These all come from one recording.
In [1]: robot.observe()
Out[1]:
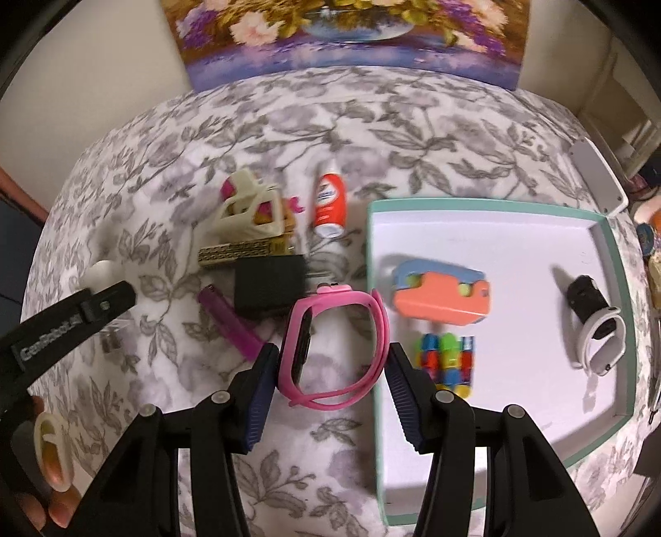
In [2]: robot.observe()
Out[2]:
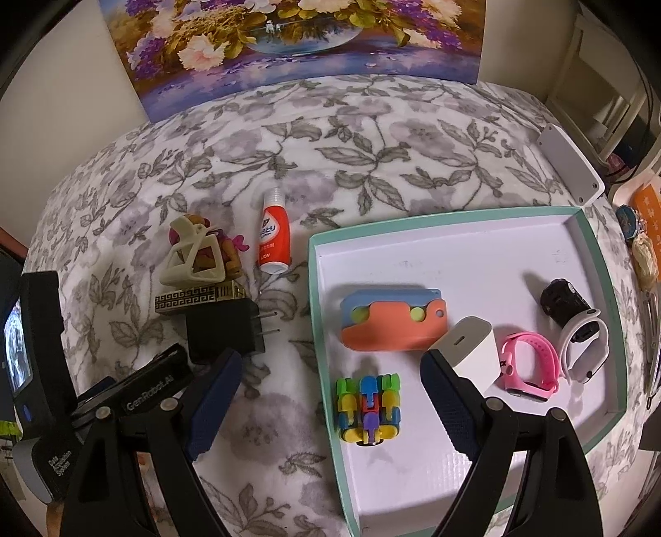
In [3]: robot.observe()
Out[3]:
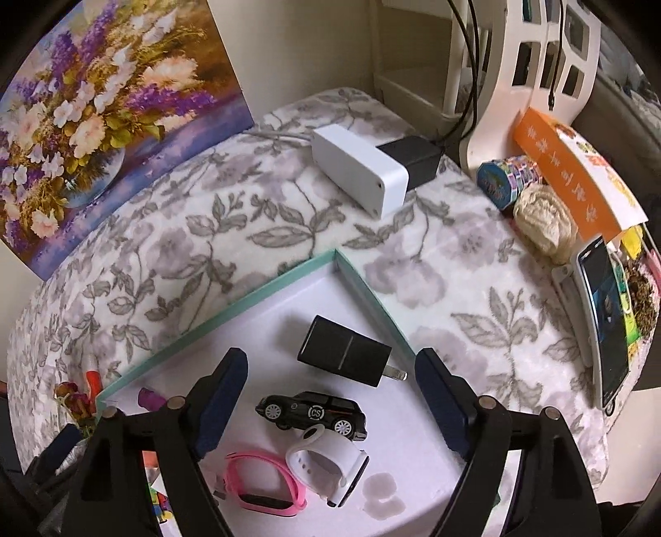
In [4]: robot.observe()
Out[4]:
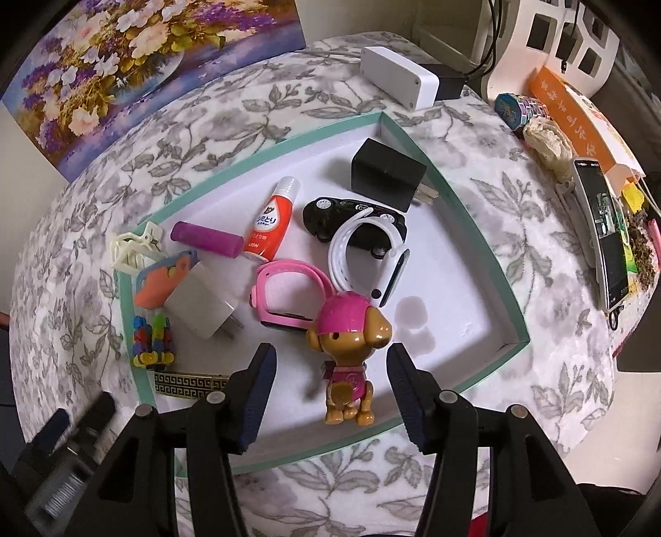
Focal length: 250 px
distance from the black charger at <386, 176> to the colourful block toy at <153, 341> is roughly 8.4 inches
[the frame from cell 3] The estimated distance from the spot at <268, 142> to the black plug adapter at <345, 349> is 11.5 inches.
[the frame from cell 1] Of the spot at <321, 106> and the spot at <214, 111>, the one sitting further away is the spot at <214, 111>.
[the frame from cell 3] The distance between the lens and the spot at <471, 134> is 8.2 inches.
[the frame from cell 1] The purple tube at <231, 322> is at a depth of 7.0 inches.
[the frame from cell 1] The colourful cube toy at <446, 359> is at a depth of 5.1 inches.
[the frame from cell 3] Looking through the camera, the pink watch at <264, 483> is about 5.7 inches away.
